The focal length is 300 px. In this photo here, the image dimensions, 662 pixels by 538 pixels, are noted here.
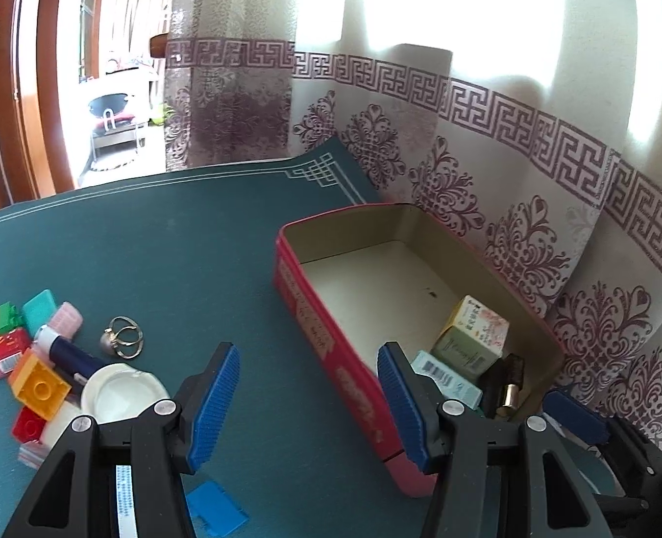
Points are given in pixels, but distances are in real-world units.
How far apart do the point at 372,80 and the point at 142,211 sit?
0.364m

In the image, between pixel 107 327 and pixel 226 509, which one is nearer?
pixel 226 509

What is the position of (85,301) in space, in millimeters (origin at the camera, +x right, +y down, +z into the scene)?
(-238, 31, 220)

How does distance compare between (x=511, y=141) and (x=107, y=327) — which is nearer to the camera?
(x=107, y=327)

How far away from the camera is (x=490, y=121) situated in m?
0.247

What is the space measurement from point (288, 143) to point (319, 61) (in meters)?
0.161

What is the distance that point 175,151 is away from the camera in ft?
1.381

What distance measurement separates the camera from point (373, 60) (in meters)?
0.346

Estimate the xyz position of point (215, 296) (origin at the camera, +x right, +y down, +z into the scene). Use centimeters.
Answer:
(-10.6, 2.5, 26.3)

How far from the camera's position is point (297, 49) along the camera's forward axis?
39.0cm

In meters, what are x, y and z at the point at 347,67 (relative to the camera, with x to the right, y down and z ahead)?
(0.031, -0.305, 0.385)

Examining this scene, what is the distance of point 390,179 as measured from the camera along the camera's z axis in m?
0.432

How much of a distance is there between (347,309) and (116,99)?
302.0 centimetres

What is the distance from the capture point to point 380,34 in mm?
317

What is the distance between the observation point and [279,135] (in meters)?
0.485

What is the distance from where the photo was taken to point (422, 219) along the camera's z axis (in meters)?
0.334

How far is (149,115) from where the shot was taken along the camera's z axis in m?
3.046

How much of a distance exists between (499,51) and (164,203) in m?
0.439

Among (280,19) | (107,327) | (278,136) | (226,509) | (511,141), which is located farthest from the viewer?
(278,136)

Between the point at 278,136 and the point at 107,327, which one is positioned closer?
the point at 107,327

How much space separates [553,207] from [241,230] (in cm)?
32.3

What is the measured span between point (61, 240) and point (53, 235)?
2.7 cm

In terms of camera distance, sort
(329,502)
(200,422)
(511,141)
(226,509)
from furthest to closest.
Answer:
(511,141) → (329,502) → (226,509) → (200,422)
